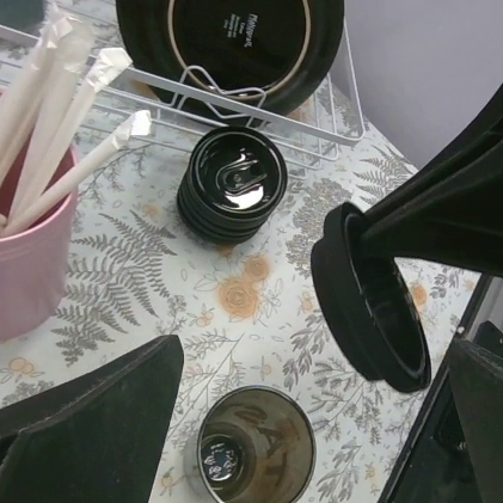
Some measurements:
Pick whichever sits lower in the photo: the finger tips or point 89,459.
Point 89,459 is lower in the photo.
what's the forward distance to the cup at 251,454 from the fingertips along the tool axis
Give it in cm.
6.7 cm in the pointing direction.
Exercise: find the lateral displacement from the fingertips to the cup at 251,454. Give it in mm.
Estimate: 56 mm left.
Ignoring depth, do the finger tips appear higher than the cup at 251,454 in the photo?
Yes.
